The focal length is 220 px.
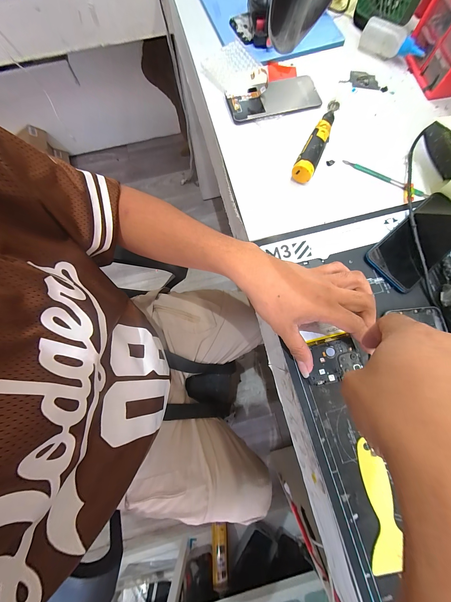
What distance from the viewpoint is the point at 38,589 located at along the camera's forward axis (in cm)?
14.9

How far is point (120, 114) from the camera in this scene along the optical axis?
3.614ft

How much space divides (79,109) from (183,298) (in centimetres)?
120.6

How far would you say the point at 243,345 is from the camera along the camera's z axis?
0.54 meters

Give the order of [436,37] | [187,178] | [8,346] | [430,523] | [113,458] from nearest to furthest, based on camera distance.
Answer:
1. [430,523]
2. [8,346]
3. [113,458]
4. [436,37]
5. [187,178]

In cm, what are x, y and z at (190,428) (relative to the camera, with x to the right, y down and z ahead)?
(-7.3, 27.2, 46.3)

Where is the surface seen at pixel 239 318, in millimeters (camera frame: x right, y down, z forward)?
(35, 43, 515)

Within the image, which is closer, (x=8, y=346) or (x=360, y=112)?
(x=8, y=346)

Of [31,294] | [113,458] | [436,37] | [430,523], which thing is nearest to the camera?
[430,523]

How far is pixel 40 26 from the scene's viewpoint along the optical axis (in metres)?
0.49

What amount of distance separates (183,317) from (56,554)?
13.63 inches

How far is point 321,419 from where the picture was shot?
26.1 cm

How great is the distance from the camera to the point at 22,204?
0.618 feet

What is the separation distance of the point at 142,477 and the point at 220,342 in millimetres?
286

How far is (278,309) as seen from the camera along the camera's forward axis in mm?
236

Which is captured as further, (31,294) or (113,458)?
(113,458)

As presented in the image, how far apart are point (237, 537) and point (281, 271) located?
3.658 ft

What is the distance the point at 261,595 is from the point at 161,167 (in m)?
1.89

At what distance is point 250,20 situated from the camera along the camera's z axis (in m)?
0.41

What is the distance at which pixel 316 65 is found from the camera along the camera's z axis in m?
0.41

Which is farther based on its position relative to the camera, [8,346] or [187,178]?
[187,178]

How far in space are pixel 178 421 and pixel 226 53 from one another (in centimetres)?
70.1

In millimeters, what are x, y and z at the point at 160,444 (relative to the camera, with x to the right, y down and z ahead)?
(-123, 278, 421)
